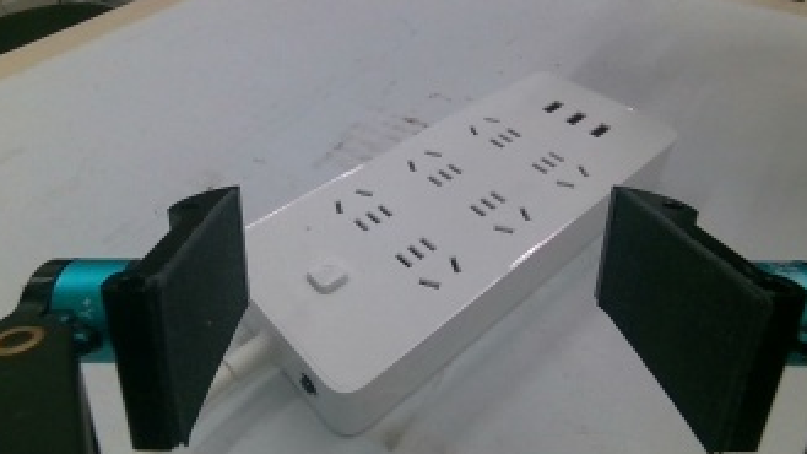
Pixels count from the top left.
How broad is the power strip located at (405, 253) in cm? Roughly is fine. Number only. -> 9
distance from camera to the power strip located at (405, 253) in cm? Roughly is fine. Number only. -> 21
